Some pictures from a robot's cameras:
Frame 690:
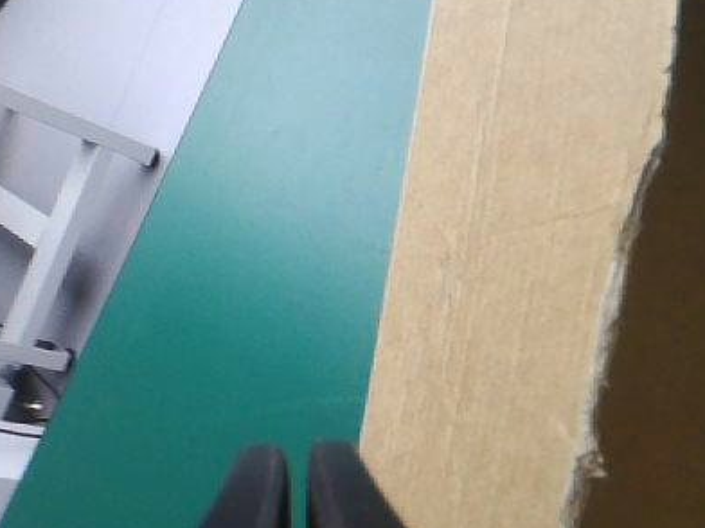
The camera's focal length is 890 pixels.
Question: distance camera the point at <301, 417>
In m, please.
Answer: 0.52

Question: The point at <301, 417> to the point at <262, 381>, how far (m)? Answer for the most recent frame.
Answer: 0.04

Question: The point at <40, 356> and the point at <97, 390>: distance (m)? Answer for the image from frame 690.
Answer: 1.86

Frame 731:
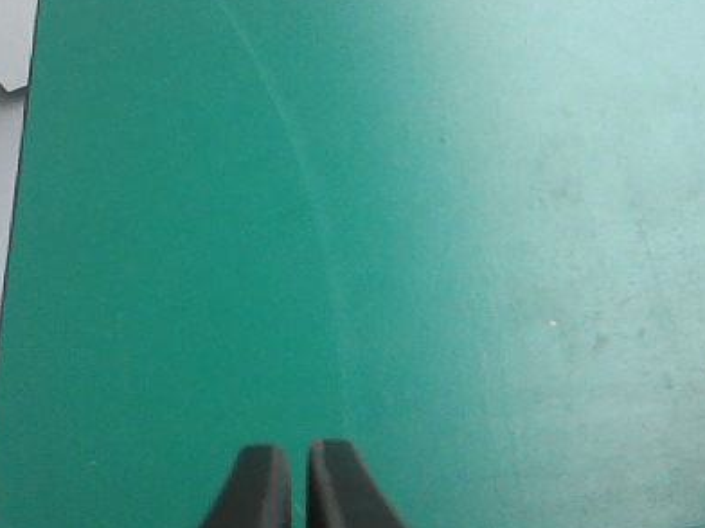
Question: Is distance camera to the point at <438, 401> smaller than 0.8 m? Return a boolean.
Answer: true

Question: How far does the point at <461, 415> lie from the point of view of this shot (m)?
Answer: 0.41

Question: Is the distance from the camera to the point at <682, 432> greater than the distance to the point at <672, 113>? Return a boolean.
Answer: false

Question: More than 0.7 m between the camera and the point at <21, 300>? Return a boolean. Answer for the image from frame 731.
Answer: false

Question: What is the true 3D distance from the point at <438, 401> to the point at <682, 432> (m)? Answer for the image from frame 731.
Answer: 0.10

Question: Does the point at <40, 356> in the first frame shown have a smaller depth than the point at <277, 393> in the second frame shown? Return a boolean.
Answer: false

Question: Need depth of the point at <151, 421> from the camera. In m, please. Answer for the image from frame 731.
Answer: 0.43

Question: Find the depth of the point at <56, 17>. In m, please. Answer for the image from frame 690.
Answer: 2.97

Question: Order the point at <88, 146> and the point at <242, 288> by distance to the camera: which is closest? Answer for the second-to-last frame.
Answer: point at <242, 288>

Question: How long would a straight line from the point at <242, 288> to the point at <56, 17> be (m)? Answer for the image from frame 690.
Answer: 2.68

